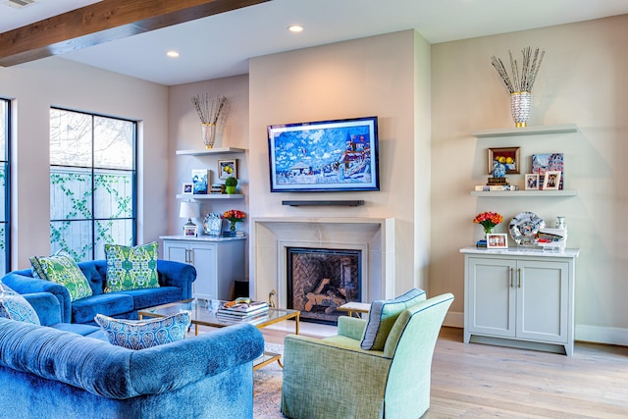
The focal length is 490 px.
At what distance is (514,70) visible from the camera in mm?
4816

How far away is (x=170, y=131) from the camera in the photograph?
6965 millimetres

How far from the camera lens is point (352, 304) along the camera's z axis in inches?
165

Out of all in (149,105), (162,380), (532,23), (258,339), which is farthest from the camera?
(149,105)

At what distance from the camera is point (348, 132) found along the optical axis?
495 centimetres

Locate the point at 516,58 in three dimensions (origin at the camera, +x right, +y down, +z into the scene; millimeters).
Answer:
(1985, -1480, 4828)

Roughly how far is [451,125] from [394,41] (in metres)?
1.05

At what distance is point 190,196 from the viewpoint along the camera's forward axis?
21.2ft

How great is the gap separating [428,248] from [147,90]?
4.26 m

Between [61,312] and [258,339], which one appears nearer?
[258,339]

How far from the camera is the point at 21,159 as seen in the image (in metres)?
5.21

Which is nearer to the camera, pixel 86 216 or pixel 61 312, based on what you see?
pixel 61 312

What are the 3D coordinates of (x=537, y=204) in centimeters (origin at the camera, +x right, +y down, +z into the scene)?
(217, -5, 478)

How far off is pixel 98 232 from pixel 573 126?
5439 millimetres

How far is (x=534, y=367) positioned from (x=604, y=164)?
2.00 meters

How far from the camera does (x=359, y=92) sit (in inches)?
198

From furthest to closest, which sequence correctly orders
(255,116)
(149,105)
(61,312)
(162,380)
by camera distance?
1. (149,105)
2. (255,116)
3. (61,312)
4. (162,380)

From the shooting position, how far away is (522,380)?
3635mm

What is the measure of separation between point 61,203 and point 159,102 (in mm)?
1971

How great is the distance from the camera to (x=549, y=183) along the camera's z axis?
15.2 feet

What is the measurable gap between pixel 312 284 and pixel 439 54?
9.18 feet

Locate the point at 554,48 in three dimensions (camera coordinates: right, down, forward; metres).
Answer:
(2.29, -1.53, 4.69)

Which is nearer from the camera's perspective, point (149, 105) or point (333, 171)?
point (333, 171)
